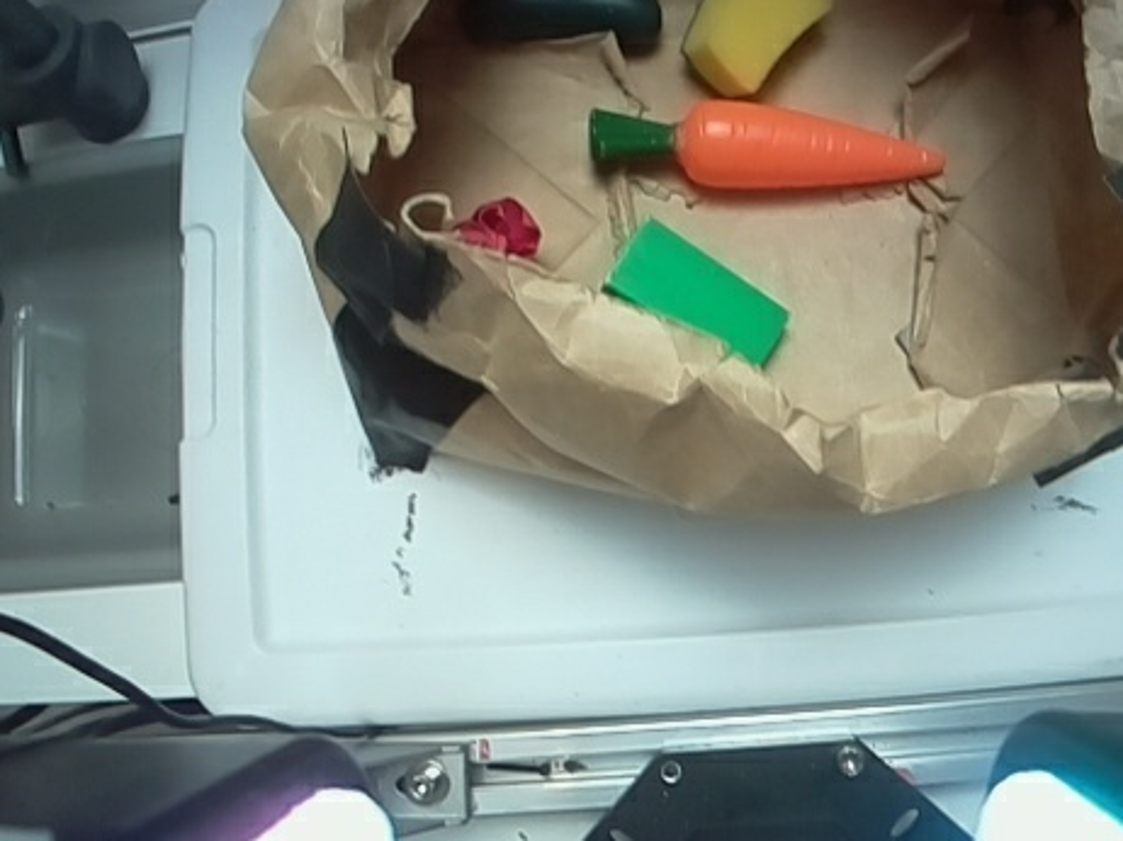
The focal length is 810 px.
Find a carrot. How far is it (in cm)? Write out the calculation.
Location: (803, 144)
Edge pixels: (591, 144), (912, 144)
Size in pixels = 912 - 591 = 321 px
True size: about 11.0 cm
Distance = focal length * true size / size in pixels = 810 * 11.0 / 321 = 27.8 cm
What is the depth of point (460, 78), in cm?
28.4
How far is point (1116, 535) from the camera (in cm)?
27.1
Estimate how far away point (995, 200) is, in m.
0.28
